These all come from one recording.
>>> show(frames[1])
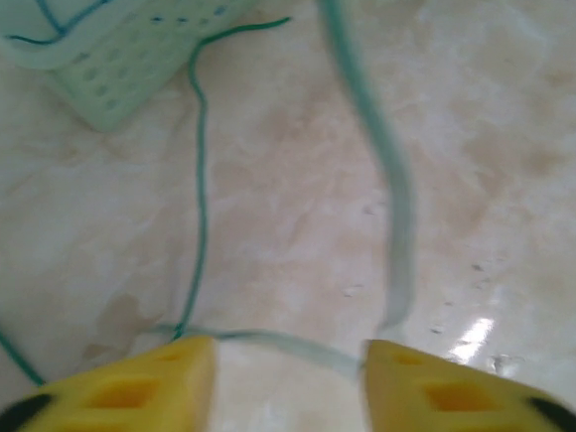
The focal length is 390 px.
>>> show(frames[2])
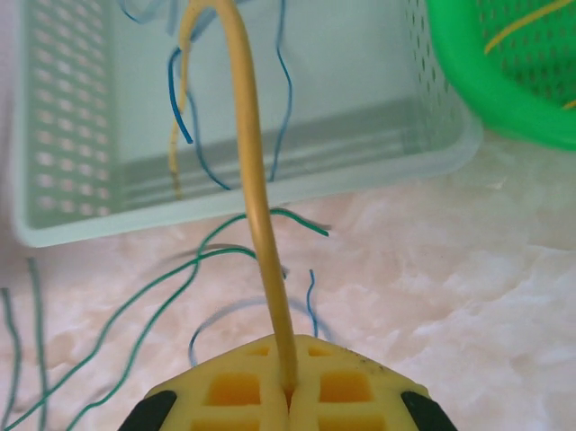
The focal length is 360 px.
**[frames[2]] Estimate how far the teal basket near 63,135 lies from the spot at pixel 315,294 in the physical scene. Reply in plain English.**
The distance from the spot at pixel 315,294 to the teal basket near 63,135 is 20.5 cm.

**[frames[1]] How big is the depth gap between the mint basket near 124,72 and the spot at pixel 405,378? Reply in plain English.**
The camera's distance to the mint basket near 124,72 is greater than its distance to the spot at pixel 405,378 by 13.4 cm.

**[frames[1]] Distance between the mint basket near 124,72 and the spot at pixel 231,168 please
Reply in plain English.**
The estimated distance from the spot at pixel 231,168 to the mint basket near 124,72 is 7.8 cm.

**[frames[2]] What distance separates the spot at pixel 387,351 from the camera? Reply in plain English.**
From where the picture was taken, the spot at pixel 387,351 is about 22.1 cm away.

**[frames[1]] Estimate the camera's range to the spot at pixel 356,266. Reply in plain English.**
The spot at pixel 356,266 is at a depth of 22.7 cm.

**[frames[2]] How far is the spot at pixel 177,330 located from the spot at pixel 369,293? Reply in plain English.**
Taking depth into account, the spot at pixel 177,330 and the spot at pixel 369,293 are 14.3 cm apart.

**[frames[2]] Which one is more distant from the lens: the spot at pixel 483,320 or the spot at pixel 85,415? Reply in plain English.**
Seen from the camera, of the spot at pixel 483,320 and the spot at pixel 85,415 the further one is the spot at pixel 85,415.

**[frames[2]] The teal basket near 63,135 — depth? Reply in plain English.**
The depth of the teal basket near 63,135 is 24.2 cm.

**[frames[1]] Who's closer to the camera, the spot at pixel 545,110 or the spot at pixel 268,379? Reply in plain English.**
Between the spot at pixel 545,110 and the spot at pixel 268,379, the one that comes first in depth is the spot at pixel 268,379.

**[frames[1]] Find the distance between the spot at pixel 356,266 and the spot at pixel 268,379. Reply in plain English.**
The spot at pixel 268,379 lies at a distance from the spot at pixel 356,266 of about 7.9 cm.

